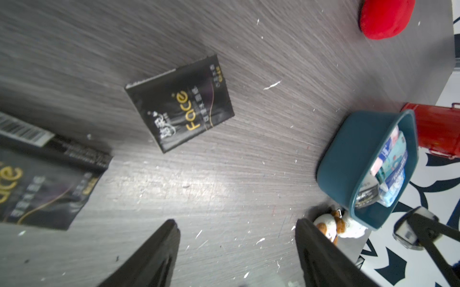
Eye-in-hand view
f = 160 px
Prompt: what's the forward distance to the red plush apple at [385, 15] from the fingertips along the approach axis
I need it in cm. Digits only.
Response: 16.7

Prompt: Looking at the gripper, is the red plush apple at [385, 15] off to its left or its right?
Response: right

